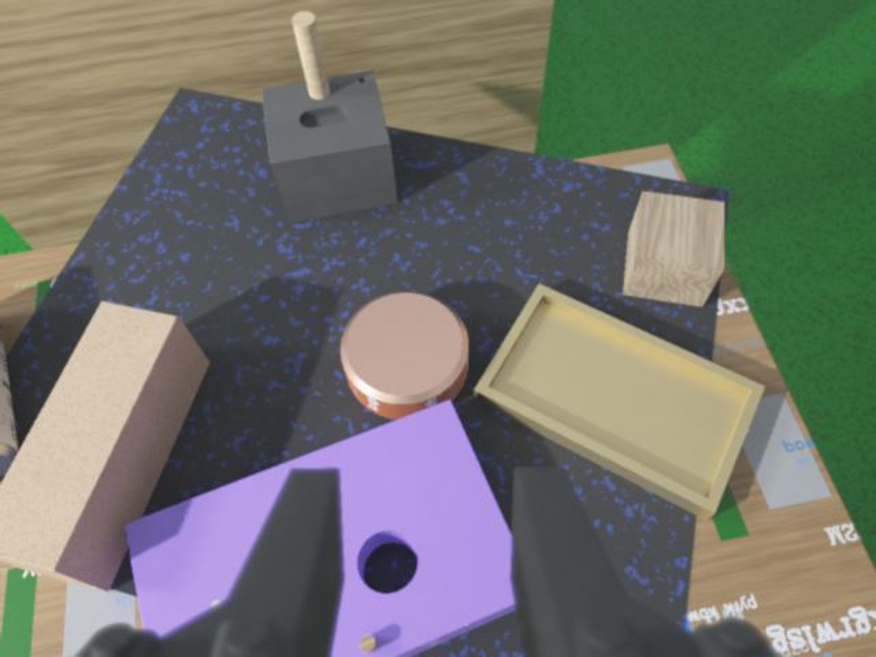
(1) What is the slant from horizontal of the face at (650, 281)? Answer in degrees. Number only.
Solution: 90
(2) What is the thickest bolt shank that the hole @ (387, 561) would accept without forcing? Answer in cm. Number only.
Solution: 3.5
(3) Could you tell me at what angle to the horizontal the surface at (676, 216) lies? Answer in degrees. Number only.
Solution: 0
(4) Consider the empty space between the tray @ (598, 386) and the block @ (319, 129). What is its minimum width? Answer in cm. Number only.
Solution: 13.9
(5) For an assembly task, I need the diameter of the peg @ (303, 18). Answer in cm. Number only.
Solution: 1.5
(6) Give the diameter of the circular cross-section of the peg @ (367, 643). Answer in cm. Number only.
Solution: 0.8
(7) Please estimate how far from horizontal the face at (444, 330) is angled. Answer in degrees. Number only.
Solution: 0
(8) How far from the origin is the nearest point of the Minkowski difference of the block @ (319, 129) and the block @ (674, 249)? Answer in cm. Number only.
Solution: 18.4
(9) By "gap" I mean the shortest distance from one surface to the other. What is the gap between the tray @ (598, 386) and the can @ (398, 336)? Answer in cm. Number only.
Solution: 1.0
